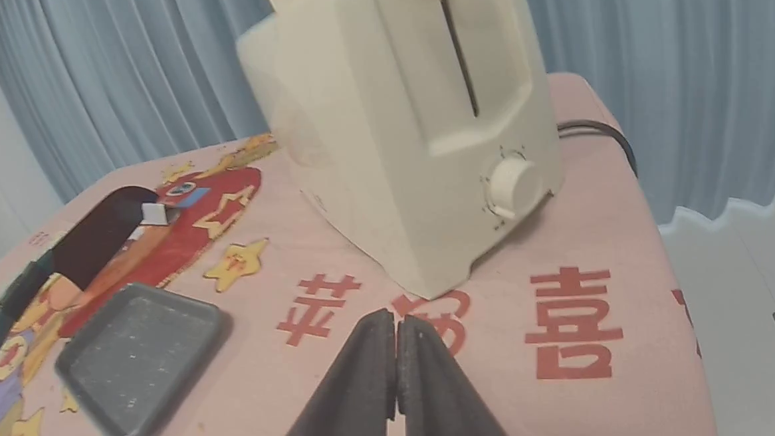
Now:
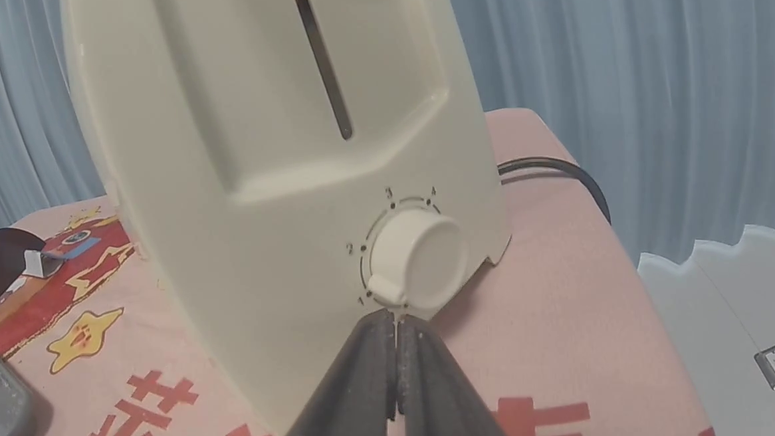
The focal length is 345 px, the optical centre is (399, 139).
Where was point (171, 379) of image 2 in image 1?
[335, 277]
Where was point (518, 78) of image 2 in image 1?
[566, 34]
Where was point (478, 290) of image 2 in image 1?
[543, 210]
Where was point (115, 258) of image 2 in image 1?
[237, 202]
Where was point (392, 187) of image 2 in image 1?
[502, 145]
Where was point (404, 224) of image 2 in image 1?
[510, 167]
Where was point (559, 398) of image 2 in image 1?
[592, 269]
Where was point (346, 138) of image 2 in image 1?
[476, 116]
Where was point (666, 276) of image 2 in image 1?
[699, 230]
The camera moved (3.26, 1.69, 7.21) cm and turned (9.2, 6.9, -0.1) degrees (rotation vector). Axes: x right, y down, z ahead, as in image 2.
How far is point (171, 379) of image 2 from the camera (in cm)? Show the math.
Match in image 1: (335, 277)
Lens distortion: too large to triangulate
Depth by eye ≈ 11.0 cm
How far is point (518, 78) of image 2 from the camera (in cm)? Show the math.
Match in image 1: (566, 34)
Lens distortion: too large to triangulate
Depth by eye ≈ 79.4 cm
